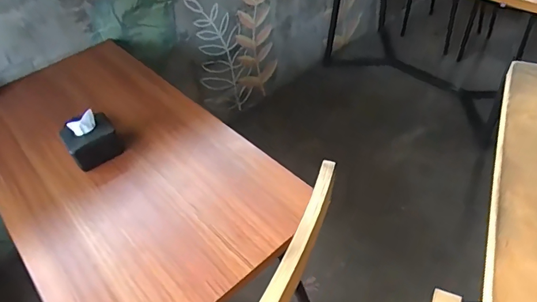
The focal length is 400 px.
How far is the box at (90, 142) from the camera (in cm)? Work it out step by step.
Edges: (74, 117), (100, 164)
Real span: about 14.9 cm
Span in the image = sqrt((100 - 74)^2 + (164 - 117)^2) = 54 px
Distance from the camera = focal length * real span / span in the image = 400 * 14.9 / 54 = 110.4 cm
